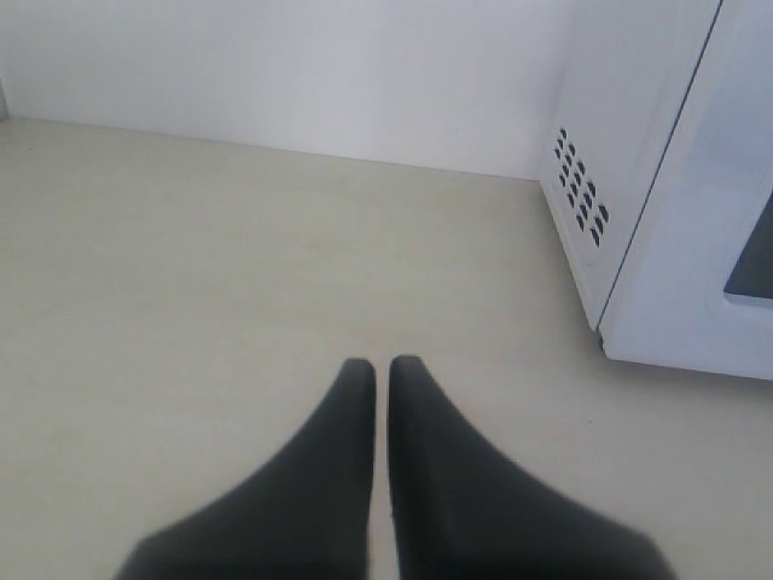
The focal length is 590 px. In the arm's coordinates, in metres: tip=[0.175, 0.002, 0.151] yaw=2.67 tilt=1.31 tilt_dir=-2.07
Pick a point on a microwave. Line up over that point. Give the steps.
Microwave: at (656, 169)
Spot straight below the gripper: below the image
Gap right in the image ≈ 0.172 m
Gap up in the image ≈ 0.251 m
Image right, in the arm's axes = (cos(yaw), sin(yaw)) = (cos(2.67), sin(2.67)) = (-0.891, 0.454)
Image up, in the arm's axes = (-sin(yaw), cos(yaw)) = (-0.454, -0.891)
Move = gap right × image right + gap up × image up = 0.172 × (-0.891, 0.454) + 0.251 × (-0.454, -0.891) = (-0.267, -0.146) m
Goal = tip + move = (0.175, 0.002) + (-0.267, -0.146) = (-0.092, -0.144) m
Distance to move = √((-0.267)² + (-0.146)²) = 0.304 m
Lined up already (within 0.02 m)? 0.304 ≥ 0.02, so no
